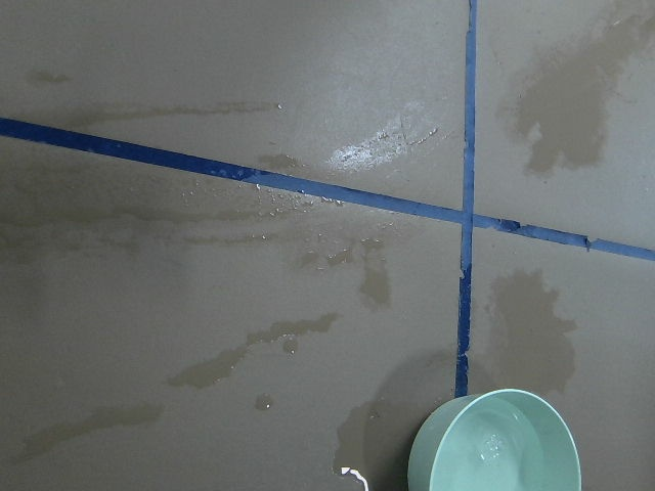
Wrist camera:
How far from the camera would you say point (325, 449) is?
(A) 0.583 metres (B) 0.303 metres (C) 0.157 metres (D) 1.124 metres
B
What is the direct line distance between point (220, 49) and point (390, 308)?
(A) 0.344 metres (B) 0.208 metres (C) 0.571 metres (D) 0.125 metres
B
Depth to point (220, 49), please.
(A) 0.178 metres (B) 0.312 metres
B
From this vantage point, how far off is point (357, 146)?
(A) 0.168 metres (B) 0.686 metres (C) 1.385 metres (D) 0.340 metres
D
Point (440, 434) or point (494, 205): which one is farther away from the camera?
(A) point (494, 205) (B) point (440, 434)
A
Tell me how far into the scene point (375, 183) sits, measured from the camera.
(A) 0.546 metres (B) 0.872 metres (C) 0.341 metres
C
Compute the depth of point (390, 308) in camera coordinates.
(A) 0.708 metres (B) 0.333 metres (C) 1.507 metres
B
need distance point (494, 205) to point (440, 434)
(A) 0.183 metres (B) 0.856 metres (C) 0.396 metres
A
